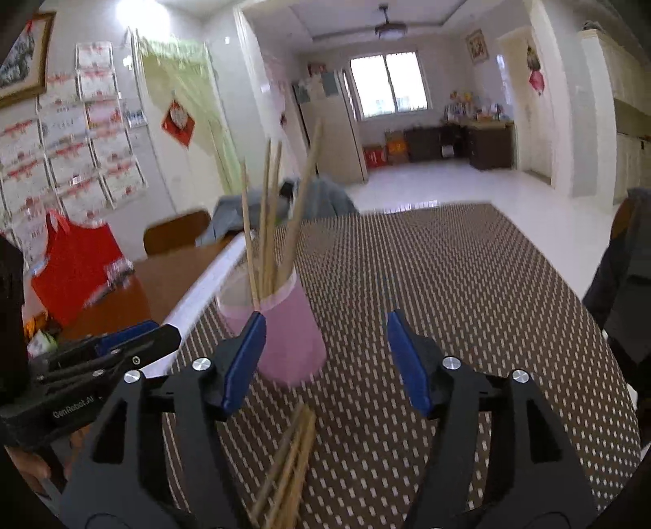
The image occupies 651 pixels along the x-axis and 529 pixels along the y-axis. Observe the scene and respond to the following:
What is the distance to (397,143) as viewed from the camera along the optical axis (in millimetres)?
3904

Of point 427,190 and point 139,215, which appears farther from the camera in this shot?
point 427,190

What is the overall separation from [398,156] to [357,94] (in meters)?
1.307

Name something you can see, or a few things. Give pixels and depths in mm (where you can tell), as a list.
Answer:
- cup [285,334]: 215 mm
- red bag [77,265]

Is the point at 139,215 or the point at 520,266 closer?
the point at 520,266

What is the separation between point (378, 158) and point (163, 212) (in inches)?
144.90

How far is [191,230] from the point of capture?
2.992 ft

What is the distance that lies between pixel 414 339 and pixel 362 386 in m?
0.167

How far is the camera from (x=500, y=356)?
19.6 centimetres

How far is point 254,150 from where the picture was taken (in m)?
2.087

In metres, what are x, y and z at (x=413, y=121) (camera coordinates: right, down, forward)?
(1.516, -2.289, 3.787)

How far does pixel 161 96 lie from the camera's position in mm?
1120

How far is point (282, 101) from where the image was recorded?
8.308ft

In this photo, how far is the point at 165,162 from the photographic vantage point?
1.262 meters

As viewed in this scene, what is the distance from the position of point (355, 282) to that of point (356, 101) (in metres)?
4.337

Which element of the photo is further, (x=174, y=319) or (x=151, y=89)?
(x=151, y=89)

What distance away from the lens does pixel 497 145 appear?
9.074ft

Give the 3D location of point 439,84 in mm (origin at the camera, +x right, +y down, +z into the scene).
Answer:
(1955, -2940, 3345)
